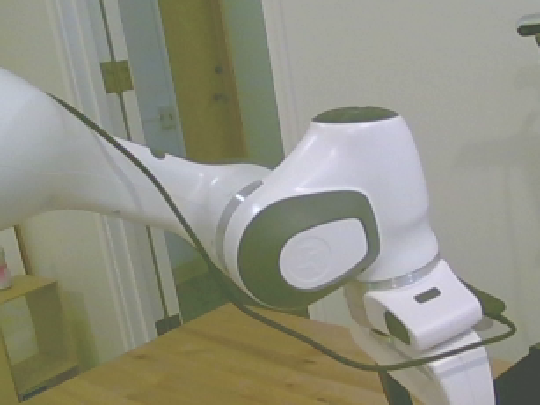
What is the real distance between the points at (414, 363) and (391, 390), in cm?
11.0
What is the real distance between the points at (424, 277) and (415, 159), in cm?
9.5
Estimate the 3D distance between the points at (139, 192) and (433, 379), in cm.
27.8
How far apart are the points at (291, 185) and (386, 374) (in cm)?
25.9
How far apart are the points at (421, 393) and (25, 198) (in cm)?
35.0
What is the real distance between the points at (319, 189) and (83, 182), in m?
0.17
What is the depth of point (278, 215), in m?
0.49
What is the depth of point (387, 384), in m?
0.69
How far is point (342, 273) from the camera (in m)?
0.51
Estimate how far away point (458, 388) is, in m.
0.53
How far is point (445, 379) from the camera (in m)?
0.53
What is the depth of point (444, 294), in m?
0.55
